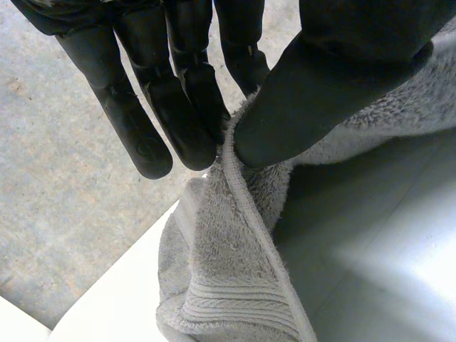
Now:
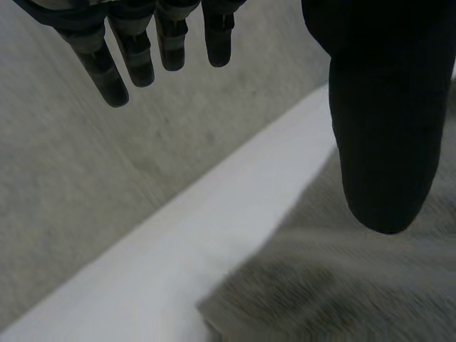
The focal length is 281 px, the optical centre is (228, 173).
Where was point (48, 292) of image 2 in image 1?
[147, 227]
